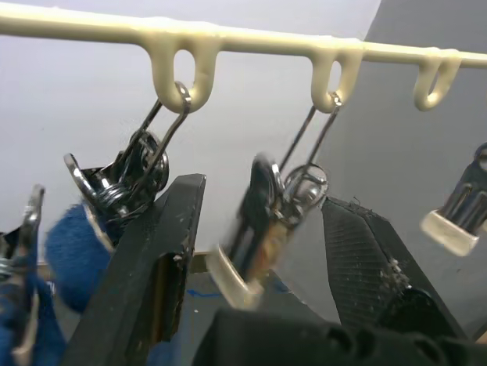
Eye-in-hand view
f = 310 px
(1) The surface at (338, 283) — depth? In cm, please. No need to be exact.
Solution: 8 cm
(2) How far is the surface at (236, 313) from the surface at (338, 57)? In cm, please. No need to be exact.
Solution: 9 cm
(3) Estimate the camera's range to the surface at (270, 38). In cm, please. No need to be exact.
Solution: 9 cm
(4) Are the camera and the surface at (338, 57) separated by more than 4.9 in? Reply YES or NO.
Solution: NO
